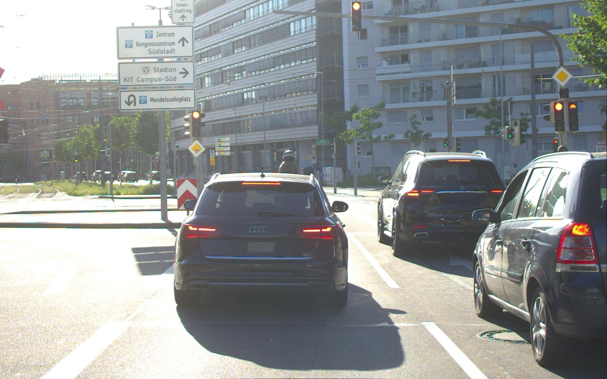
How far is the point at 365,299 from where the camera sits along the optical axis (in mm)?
12265

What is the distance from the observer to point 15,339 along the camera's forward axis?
9901mm

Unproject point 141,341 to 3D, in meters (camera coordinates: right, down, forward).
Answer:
(-1.38, 1.34, 9.36)

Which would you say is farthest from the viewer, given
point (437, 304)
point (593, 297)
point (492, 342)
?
point (437, 304)

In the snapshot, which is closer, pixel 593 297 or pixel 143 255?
pixel 593 297

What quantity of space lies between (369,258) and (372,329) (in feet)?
24.6

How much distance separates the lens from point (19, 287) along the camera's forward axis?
46.8 ft

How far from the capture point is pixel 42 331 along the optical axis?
10293mm

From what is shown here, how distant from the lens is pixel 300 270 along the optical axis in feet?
34.5

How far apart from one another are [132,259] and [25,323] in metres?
6.95

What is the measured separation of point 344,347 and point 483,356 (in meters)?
1.14

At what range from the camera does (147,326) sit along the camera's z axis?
1017cm

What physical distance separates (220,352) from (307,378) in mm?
1356

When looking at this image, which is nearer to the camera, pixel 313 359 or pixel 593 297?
pixel 593 297

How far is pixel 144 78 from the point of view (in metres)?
27.9

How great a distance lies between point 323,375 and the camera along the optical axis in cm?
782

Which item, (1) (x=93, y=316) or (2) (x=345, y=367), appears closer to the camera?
(2) (x=345, y=367)

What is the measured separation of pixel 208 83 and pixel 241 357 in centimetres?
1973

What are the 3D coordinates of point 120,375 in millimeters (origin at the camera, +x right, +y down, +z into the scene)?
(-1315, 1370, 7859)

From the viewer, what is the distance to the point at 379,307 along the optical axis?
11630 mm

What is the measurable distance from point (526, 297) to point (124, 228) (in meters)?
17.8

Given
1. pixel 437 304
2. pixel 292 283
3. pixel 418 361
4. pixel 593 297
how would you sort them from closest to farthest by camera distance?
pixel 593 297 → pixel 418 361 → pixel 292 283 → pixel 437 304

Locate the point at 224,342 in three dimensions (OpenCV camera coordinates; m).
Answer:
(-0.66, 1.34, 9.34)
